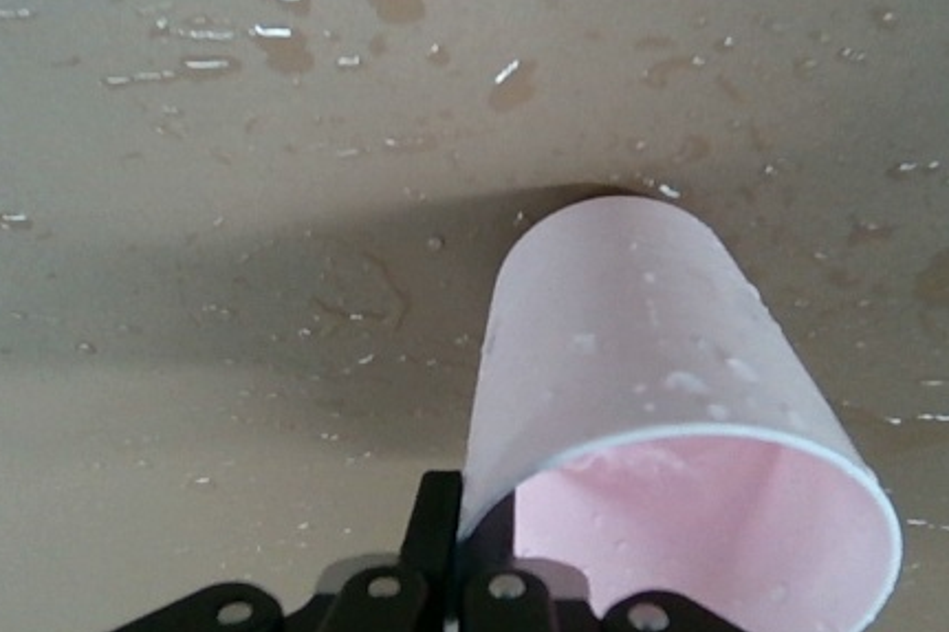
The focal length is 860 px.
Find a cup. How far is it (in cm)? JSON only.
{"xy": [657, 426], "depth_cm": 11.5}
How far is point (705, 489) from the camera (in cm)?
17.7
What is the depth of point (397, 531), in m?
0.26
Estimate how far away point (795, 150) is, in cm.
19.8
